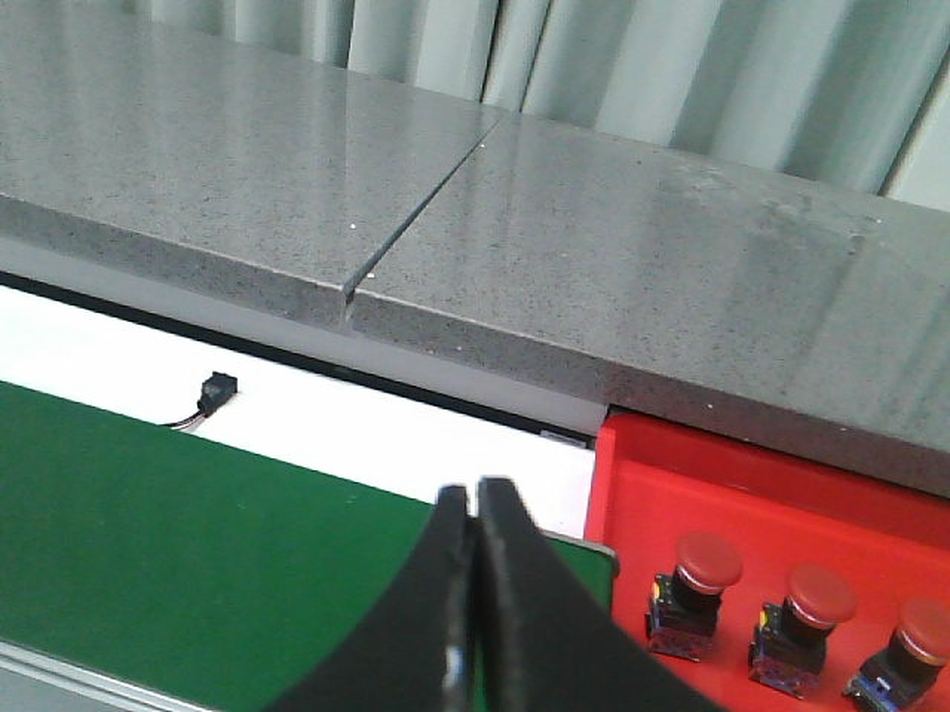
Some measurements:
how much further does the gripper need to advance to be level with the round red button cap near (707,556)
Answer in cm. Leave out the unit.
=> 25.2
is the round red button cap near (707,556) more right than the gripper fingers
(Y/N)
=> Y
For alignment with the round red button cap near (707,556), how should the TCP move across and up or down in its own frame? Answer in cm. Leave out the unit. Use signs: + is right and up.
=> (13.0, -19.3)
